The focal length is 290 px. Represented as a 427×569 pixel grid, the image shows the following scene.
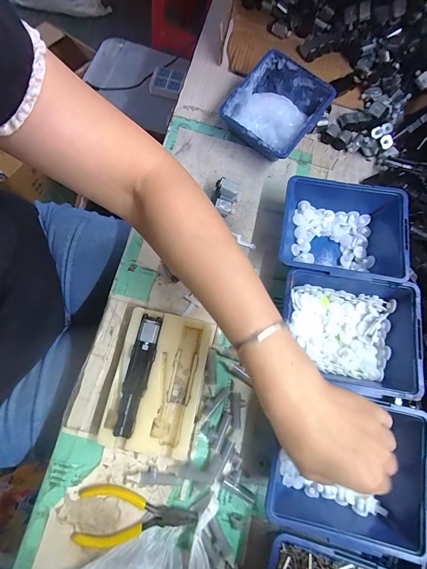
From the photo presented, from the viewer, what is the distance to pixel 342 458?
20.6 cm

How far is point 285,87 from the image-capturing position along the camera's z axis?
0.415m

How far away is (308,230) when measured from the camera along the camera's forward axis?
1.244 ft

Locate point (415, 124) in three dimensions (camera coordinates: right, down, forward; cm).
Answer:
(29.4, -23.3, 42.2)

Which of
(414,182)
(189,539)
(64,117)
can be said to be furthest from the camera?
(414,182)

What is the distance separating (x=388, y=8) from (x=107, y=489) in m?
0.731

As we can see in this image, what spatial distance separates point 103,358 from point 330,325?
0.869ft

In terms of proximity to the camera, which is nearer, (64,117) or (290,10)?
(64,117)

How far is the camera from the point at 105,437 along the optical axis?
0.282 metres

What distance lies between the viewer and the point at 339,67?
0.484 meters

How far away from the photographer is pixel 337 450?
0.675 feet

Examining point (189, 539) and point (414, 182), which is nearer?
point (189, 539)

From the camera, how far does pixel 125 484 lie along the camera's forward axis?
0.291 metres

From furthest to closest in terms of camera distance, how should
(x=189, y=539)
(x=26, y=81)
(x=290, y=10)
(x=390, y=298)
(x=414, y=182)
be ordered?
(x=290, y=10)
(x=414, y=182)
(x=390, y=298)
(x=189, y=539)
(x=26, y=81)

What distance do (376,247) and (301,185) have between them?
128 millimetres

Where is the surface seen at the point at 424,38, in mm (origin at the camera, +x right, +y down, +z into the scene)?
(320, -373, 439)

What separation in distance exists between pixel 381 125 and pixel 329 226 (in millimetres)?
188

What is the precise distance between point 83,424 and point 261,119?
445mm

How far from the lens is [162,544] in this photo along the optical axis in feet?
0.906

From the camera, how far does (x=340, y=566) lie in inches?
10.65

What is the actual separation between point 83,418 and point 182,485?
124mm

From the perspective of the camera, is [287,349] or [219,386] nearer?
[287,349]

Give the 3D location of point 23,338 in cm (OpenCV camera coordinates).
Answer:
(-22.1, 6.3, 33.7)
